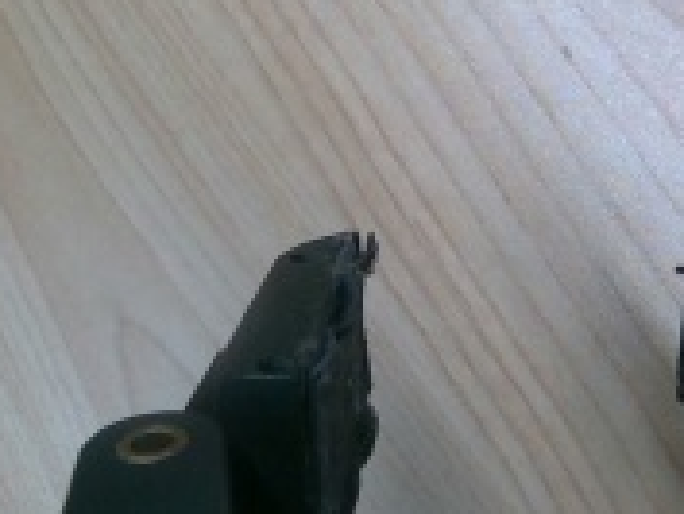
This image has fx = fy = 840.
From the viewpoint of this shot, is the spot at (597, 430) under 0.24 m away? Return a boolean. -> true
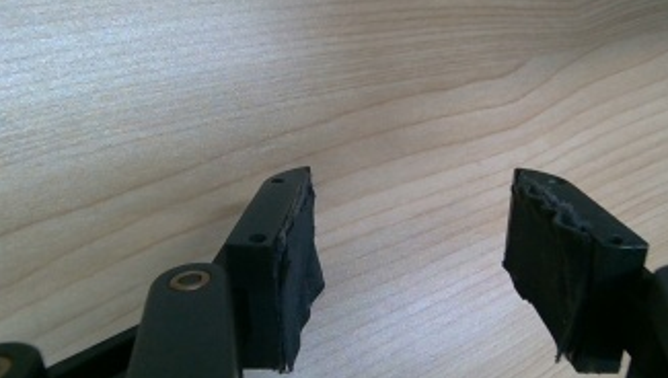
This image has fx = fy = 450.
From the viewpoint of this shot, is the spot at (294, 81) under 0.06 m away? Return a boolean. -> false
